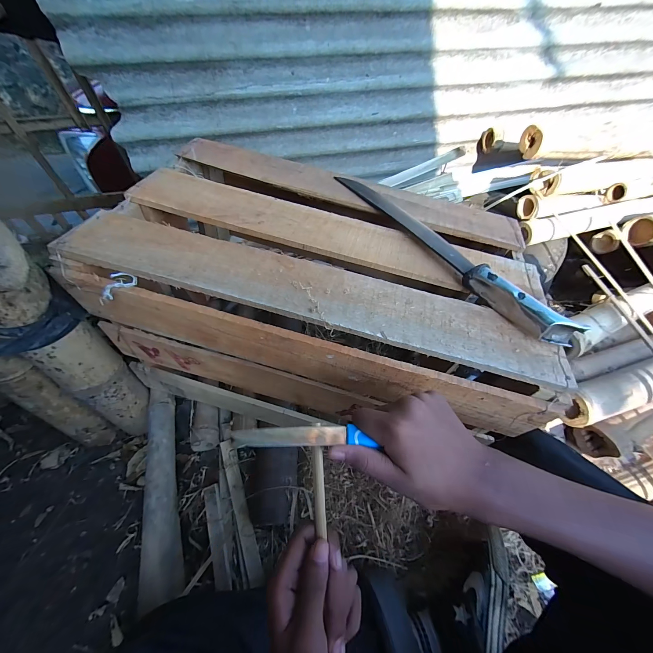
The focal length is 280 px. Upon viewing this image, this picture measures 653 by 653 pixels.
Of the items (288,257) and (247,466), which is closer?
(288,257)

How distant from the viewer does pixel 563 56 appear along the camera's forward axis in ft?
2.738

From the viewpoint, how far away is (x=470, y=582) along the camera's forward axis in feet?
1.443

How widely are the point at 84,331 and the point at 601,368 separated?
0.892 m

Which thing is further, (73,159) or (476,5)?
(73,159)

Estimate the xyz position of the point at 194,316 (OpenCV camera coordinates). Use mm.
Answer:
(-151, -12, 322)

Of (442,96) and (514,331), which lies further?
(442,96)

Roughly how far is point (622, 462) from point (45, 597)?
106.8 centimetres

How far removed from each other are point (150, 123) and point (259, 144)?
10.92 inches

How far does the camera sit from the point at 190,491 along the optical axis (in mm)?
535

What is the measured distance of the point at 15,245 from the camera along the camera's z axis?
259 mm

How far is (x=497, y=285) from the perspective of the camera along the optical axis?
323 millimetres

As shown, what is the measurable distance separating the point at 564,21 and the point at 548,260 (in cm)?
69.3

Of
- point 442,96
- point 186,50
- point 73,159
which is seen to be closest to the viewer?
point 186,50

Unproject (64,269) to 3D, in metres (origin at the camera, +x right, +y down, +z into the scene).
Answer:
(-0.298, -0.065, 0.320)

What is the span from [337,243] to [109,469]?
62.4 cm

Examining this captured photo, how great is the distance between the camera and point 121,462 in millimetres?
565

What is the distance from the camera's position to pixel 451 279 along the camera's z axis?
0.372 meters

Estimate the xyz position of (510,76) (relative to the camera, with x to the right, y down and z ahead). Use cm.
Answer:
(55.2, -75.0, 84.6)

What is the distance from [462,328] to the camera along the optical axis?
1.032 ft

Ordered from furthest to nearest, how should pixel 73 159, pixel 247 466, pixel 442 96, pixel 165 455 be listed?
pixel 73 159 > pixel 442 96 > pixel 247 466 > pixel 165 455

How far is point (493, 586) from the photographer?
42.9 cm

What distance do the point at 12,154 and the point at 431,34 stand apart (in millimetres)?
1213
